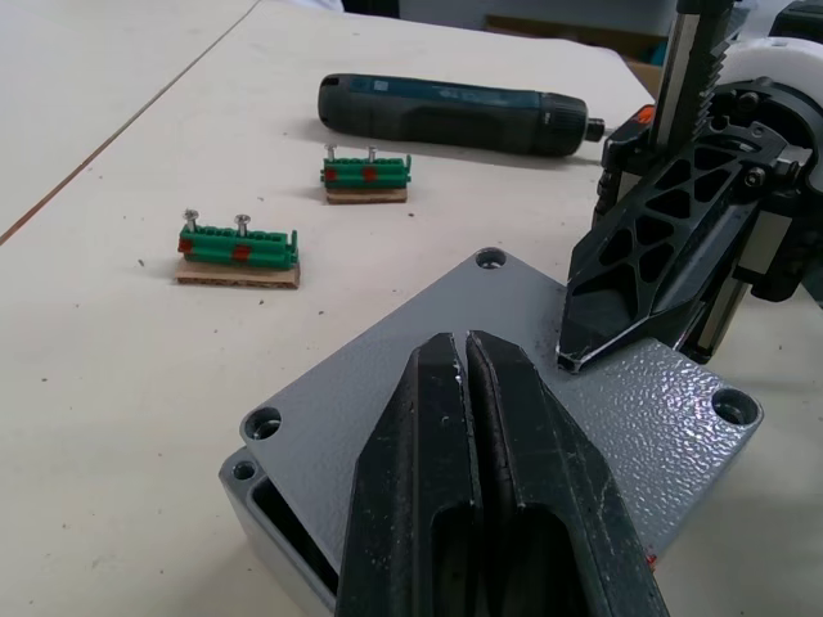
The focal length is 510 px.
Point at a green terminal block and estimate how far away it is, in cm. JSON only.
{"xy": [212, 244], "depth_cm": 21.1}
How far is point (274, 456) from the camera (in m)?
0.10
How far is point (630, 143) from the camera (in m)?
0.15
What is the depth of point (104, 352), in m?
0.18
